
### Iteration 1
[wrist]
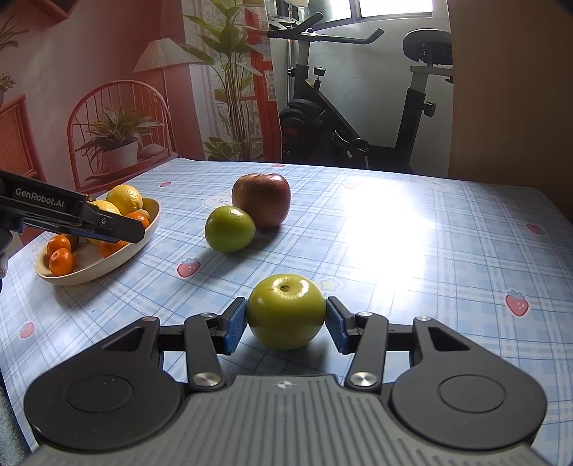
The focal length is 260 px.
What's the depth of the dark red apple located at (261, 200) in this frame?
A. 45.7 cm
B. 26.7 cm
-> B. 26.7 cm
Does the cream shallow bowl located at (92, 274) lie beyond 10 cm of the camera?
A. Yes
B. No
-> A. Yes
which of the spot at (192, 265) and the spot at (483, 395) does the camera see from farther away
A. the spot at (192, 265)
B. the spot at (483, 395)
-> A. the spot at (192, 265)
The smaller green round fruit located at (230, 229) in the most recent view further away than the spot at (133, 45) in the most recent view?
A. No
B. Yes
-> A. No
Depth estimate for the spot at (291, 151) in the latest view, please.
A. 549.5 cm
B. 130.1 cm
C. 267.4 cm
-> B. 130.1 cm

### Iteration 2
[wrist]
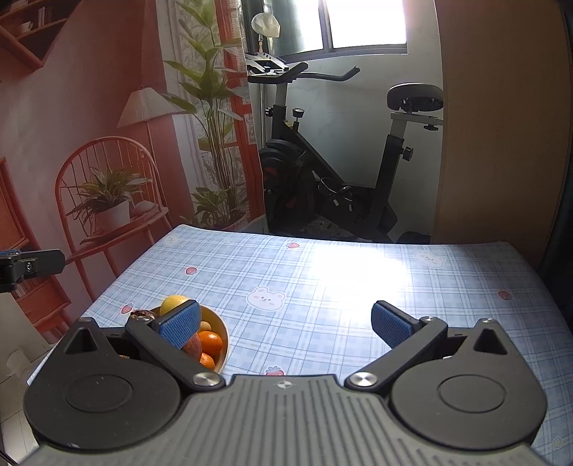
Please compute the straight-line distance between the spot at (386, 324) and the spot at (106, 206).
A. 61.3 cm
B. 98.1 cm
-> B. 98.1 cm
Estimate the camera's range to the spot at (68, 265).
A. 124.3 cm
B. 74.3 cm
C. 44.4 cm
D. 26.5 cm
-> B. 74.3 cm
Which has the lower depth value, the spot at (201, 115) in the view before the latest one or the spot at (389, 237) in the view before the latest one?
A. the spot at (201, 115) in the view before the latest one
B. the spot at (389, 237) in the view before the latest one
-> B. the spot at (389, 237) in the view before the latest one
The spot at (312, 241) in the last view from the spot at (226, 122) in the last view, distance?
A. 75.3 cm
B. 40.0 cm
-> A. 75.3 cm
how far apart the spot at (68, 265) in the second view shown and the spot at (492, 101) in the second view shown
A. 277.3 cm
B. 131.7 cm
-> B. 131.7 cm
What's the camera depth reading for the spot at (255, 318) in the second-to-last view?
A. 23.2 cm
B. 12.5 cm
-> B. 12.5 cm
